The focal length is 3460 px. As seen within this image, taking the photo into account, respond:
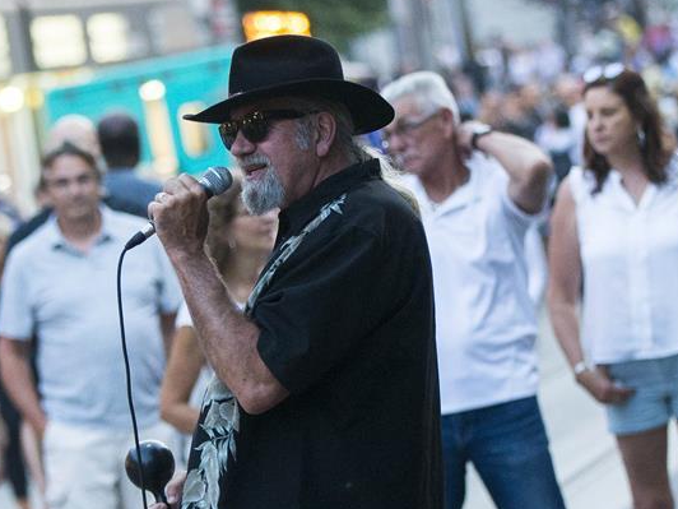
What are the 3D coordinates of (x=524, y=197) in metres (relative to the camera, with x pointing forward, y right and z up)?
(10.61, 0.57, 0.18)

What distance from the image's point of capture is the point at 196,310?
6.69 m

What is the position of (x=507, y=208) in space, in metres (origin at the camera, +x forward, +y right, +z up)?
(10.74, 0.52, 0.14)

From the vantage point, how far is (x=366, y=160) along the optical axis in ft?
23.8

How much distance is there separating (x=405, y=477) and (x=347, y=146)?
78 cm

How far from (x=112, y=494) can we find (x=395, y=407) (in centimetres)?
490

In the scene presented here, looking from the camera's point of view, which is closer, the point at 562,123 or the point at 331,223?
the point at 331,223

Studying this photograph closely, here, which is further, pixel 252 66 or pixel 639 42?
pixel 639 42

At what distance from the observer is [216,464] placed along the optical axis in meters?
6.87

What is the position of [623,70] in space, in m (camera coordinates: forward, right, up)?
(10.84, 0.89, 0.57)

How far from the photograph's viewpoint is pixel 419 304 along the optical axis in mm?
6927

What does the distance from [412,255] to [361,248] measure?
182mm

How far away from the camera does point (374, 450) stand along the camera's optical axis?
266 inches

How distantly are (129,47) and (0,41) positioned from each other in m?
9.65

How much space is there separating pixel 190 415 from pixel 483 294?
97cm

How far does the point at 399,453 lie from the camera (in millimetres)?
6809

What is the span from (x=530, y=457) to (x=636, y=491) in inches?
23.5

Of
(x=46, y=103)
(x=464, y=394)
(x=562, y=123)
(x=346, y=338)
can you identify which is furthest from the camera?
(x=46, y=103)

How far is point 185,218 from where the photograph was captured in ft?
21.9

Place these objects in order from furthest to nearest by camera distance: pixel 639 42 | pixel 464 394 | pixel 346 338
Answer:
pixel 639 42 > pixel 464 394 > pixel 346 338

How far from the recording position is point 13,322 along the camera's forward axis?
12.0 meters

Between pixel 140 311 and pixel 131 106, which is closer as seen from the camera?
pixel 140 311

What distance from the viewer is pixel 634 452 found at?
1068 cm
